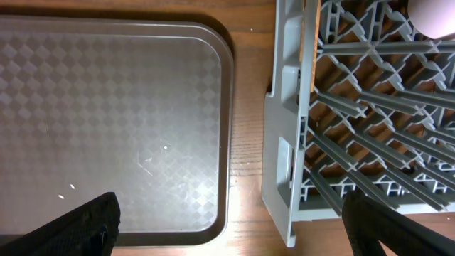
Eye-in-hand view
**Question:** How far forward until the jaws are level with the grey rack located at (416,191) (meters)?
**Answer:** Still 0.146 m.

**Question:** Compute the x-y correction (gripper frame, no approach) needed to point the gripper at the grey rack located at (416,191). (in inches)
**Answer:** It's 8.9 in right and 4.4 in down.

